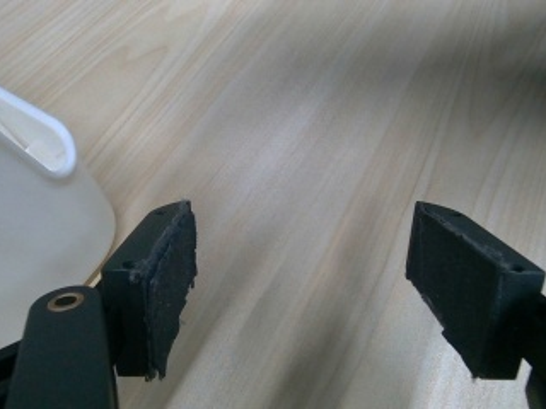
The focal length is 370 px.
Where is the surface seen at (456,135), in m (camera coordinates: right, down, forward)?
(0.085, -0.032, 0.171)

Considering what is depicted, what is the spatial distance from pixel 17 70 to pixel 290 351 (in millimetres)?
210

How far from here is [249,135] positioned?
17.7cm

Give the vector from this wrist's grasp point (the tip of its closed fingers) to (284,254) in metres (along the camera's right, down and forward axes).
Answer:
(-0.004, 0.013, 0.036)

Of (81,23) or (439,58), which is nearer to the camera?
(439,58)

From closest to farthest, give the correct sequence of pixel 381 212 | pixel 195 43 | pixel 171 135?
pixel 381 212
pixel 171 135
pixel 195 43

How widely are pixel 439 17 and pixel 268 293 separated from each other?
7.17 inches

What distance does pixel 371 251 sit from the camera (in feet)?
0.49

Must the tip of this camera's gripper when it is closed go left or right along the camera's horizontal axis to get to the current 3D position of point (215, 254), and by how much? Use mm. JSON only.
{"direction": "left", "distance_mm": 32}

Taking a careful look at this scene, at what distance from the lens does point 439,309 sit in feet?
0.28

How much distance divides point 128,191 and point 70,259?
5.0 cm

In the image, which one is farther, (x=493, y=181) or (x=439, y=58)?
(x=439, y=58)

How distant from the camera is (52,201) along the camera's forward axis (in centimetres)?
10.6

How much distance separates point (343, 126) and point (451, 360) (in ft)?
0.35

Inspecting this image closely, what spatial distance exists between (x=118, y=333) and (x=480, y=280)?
0.07 m

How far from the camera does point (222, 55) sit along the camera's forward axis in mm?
203

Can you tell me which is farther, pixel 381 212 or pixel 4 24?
pixel 4 24

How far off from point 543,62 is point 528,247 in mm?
108

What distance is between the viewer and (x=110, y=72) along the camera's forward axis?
201 millimetres

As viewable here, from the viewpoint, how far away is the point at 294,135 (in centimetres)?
17.6

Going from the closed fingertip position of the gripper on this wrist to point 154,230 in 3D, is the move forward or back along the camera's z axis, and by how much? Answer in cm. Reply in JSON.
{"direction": "back", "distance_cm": 3.4}

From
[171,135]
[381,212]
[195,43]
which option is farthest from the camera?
[195,43]

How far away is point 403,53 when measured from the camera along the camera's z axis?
19.7cm

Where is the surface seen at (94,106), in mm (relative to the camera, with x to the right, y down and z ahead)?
(-92, -51, 190)

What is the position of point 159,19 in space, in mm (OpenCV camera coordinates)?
(-68, -111, 220)

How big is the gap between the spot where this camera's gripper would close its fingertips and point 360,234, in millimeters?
47

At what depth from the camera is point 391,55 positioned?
19.7 centimetres
